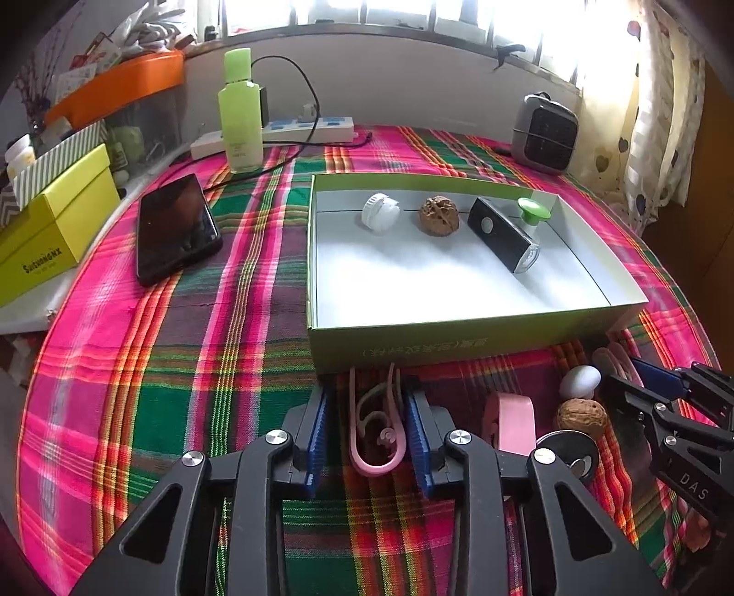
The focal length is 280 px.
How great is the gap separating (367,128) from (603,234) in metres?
0.41

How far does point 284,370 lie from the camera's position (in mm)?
133

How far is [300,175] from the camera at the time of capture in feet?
0.89

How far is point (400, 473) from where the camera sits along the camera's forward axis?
105mm

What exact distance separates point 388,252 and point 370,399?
106 millimetres

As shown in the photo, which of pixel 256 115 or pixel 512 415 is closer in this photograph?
pixel 512 415

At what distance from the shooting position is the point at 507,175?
0.33m

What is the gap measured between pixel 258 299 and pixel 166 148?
1.638 feet

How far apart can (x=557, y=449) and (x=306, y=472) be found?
0.10 meters

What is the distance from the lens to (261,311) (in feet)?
0.51

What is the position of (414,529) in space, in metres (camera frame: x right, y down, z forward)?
(0.019, 0.089, 0.089)

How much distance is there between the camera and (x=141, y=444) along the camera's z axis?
97 mm

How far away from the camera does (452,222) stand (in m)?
0.19

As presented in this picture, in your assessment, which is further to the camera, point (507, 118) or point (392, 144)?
point (507, 118)

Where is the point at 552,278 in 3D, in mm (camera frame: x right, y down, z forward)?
(148, -27, 189)

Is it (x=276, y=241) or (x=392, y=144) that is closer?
(x=276, y=241)

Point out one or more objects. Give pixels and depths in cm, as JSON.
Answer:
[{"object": "pink ear hook", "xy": [376, 431], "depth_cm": 11.7}, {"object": "green-topped knob", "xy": [533, 213], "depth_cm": 19.3}, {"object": "phone", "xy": [177, 227], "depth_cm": 19.1}, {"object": "heater", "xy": [546, 133], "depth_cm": 31.9}, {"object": "green bottle", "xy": [240, 115], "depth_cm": 23.0}, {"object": "power strip", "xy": [294, 131], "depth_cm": 33.3}]

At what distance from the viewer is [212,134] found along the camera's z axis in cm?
34.8
